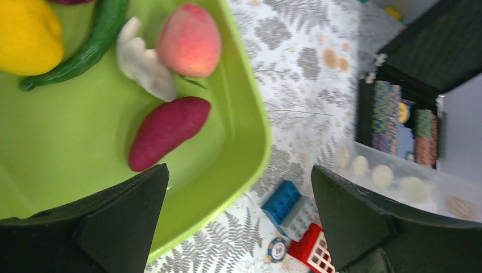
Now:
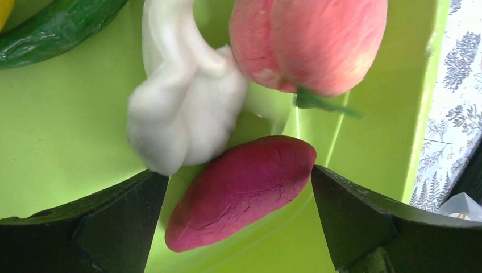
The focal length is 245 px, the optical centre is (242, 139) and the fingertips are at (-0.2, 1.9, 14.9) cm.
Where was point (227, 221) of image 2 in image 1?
[161, 141]
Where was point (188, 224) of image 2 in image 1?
[139, 148]
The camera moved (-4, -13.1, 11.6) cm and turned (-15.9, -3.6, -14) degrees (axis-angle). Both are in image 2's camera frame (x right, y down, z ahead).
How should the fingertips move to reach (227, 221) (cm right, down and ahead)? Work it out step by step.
In image 1: (161, 141)
Lens distortion: small
Corrected for the turn = (161, 141) rotated by (15.9, 3.6, 14) degrees = (185, 54)
Disparity in y = 54 - 221 = -167 px
Pixels from centre = 54 - 139 = -85 px
Depth = (focal length * move down - pixels from centre * move ahead) / disparity = (245 * (-13.1) - (-85) * 11.6) / (-167) = (-3209.5 - (-986)) / (-167) = -2223.5 / (-167) = 13.3 cm
Right of the camera = (x - centre x) * depth / focal length = (227 - 242) * 13.3 / 245 = -0.8 cm
Down from the camera = (y - centre y) * depth / focal length = (221 - 139) * 13.3 / 245 = 4.5 cm
Offset = (right, down, depth) - fingertips = (-0.8, 4.5, 13.3) - (-0.2, 1.9, 14.9) = (-0.6, 2.6, -1.6) cm
Is that point where the fingertips would close? maybe
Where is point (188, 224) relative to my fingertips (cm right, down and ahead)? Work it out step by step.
In image 1: (139, 148)
Lens distortion: small
Corrected for the turn = (139, 148) rotated by (15.9, 3.6, 14) degrees = (162, 56)
Disparity in y = 56 - 224 = -168 px
Pixels from centre = 56 - 139 = -83 px
Depth = (focal length * move down - pixels from centre * move ahead) / disparity = (245 * (-13.1) - (-83) * 11.6) / (-168) = (-3209.5 - (-962.8)) / (-168) = -2246.7 / (-168) = 13.4 cm
Right of the camera = (x - centre x) * depth / focal length = (188 - 242) * 13.4 / 245 = -3.0 cm
Down from the camera = (y - centre y) * depth / focal length = (224 - 139) * 13.4 / 245 = 4.6 cm
Offset = (right, down, depth) - fingertips = (-3.0, 4.6, 13.4) - (-0.2, 1.9, 14.9) = (-2.8, 2.7, -1.5) cm
Is that point where the fingertips would close? maybe
